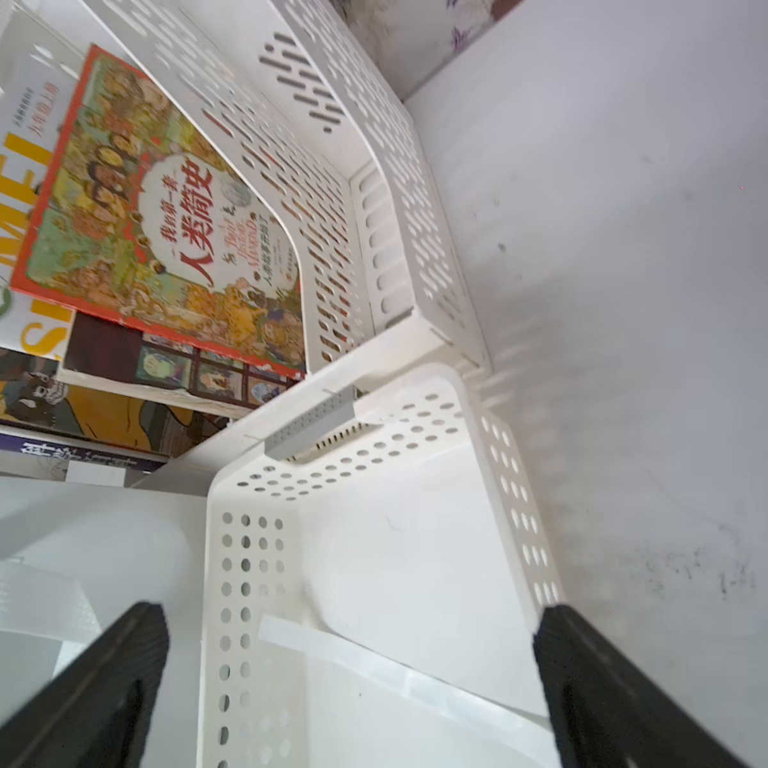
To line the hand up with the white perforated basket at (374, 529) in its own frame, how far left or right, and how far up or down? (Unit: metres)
0.021 metres right; 0.136 metres down
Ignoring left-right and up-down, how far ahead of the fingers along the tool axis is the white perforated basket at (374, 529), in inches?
roughly 6.6 inches
